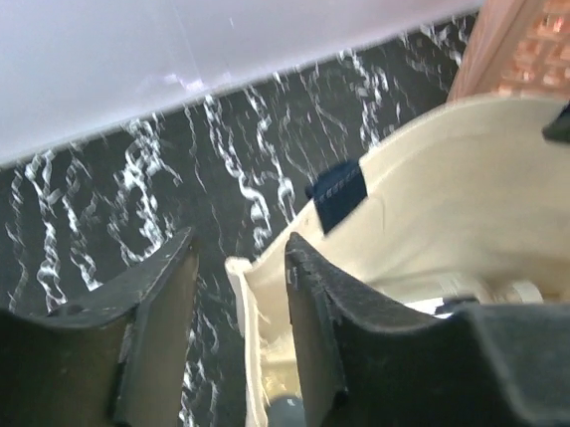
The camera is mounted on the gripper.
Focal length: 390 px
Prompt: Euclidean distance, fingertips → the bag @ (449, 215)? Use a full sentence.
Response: From the fingertips, the distance to the bag @ (449, 215) comes to 23.8 centimetres.

